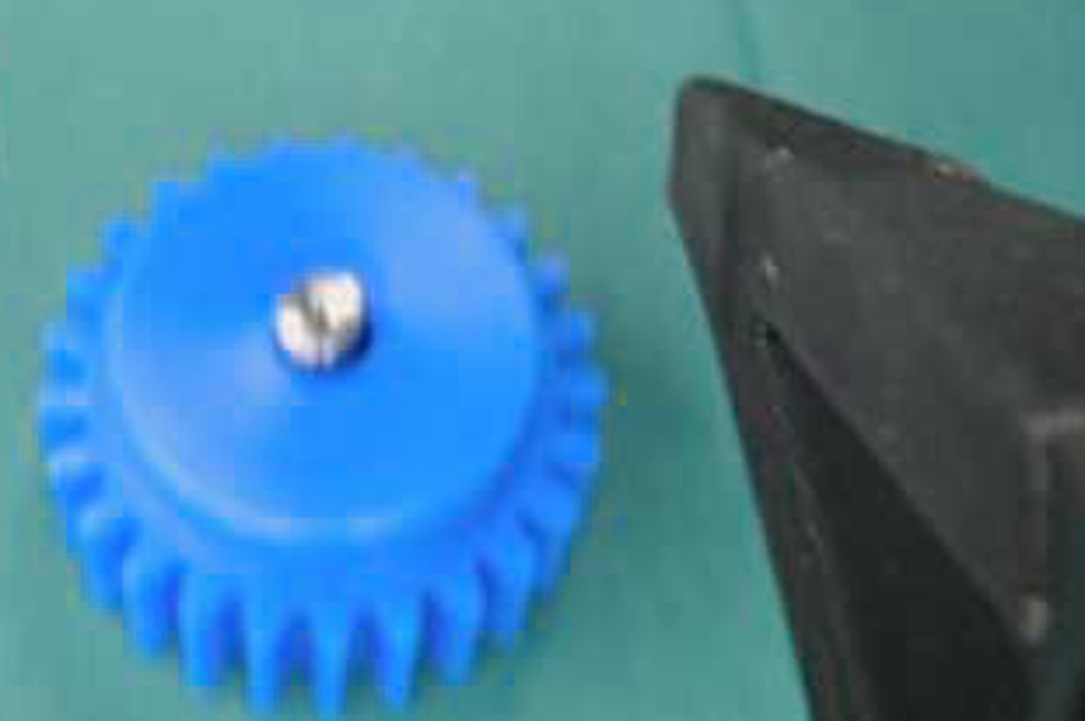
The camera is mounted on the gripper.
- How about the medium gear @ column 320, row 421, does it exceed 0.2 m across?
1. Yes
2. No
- 2. No
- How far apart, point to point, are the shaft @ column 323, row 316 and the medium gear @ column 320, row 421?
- 0.015 m
